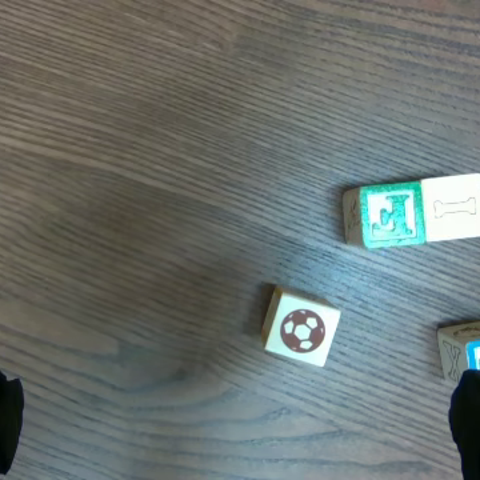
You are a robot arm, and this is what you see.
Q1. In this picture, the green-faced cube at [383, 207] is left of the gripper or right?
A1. Right.

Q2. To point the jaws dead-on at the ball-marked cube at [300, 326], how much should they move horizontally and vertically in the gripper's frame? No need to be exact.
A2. Right 4 centimeters / down 6 centimeters.

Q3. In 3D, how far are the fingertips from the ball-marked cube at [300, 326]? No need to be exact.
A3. Around 12 centimeters.

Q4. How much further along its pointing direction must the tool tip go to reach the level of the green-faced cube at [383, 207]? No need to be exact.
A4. Around 12 centimeters.

